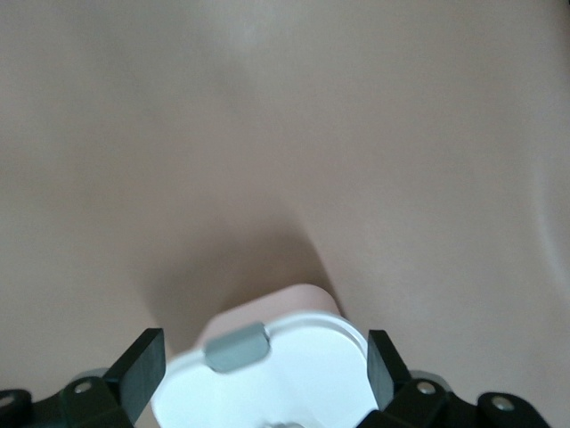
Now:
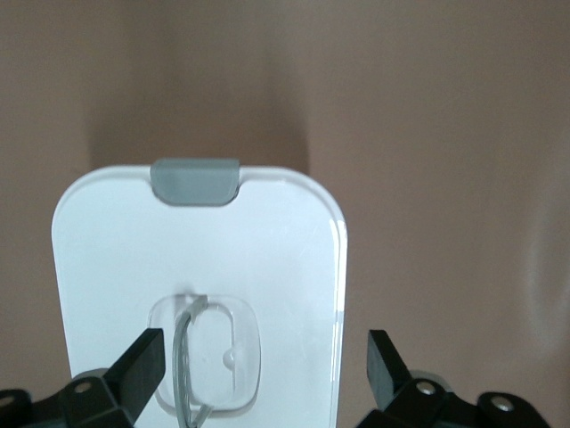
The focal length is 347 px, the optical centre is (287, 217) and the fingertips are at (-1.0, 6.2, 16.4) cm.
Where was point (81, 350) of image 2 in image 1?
out of view
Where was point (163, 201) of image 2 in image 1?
[221, 372]
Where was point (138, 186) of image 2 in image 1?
[201, 370]
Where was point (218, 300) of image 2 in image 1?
[292, 421]
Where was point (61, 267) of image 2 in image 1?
out of view
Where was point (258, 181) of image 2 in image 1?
[283, 333]
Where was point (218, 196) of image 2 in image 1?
[258, 353]
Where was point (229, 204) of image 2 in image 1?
[267, 356]
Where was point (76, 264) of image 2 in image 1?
out of view
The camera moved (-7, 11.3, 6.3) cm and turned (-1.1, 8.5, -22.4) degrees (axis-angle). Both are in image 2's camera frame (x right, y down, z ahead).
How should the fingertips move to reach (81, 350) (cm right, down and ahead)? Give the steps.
In image 1: out of view, so can't triangulate
Estimated depth ~ 29.8 cm
Right of the camera ~ -18.0 cm
Down from the camera ~ 11.6 cm
Offset = (right, down, depth) - fingertips = (-18.0, 11.6, 29.8) - (-1.0, 6.2, 16.4) = (-17.0, 5.4, 13.4) cm
Would the fingertips close on that exact spot? no
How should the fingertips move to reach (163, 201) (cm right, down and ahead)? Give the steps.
In image 1: (221, 372)
Lens distortion: small
With the camera's turn undone = (221, 372) rotated by (1.1, -8.5, 22.4) degrees = (111, 324)
Shift in y = 324 - 201 = 123 px
Pixels from centre = 324 - 217 = 107 px
Depth = (focal length * move down - pixels from centre * move ahead) / shift = (347 * 11.3 - 107 * 6.3) / 123 = (3921.1 - 674.1) / 123 = 3247 / 123 = 26.4 cm
Right of the camera = (x - centre x) * depth / focal length = (163 - 287) * 26.4 / 347 = -9.4 cm
Down from the camera = (y - centre y) * depth / focal length = (201 - 217) * 26.4 / 347 = -1.2 cm
Offset = (right, down, depth) - fingertips = (-9.4, -1.2, 26.4) - (-1.0, 6.2, 16.4) = (-8.4, -7.4, 10.0) cm
Would the fingertips close on that exact spot? no
